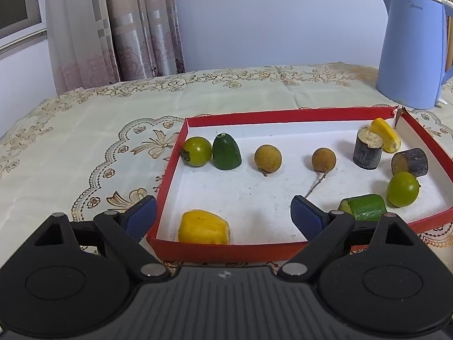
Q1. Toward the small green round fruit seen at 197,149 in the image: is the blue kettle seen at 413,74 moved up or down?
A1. down

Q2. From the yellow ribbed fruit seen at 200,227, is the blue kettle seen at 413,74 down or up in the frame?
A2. up

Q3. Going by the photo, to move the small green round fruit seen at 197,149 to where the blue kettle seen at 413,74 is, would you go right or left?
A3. right

